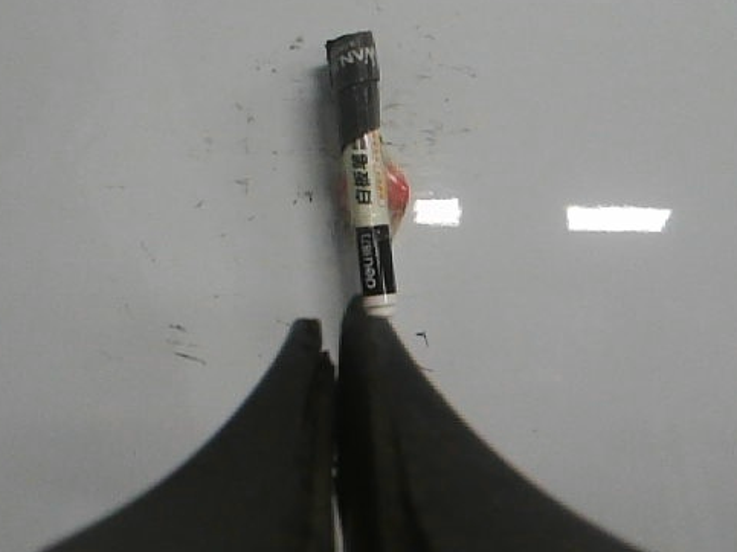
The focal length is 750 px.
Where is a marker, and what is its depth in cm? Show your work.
Pixel: (351, 55)
Endpoints: (347, 178), (384, 172)
Apparent size = sqrt((384 - 347)**2 + (178 - 172)**2) = 37 px
Actual size ~ 1.6 cm
Depth = focal length * actual size / apparent size = 750 * 1.6 / 37 = 32.4 cm
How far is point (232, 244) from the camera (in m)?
0.33
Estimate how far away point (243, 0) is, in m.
0.34
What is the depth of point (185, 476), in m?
0.08
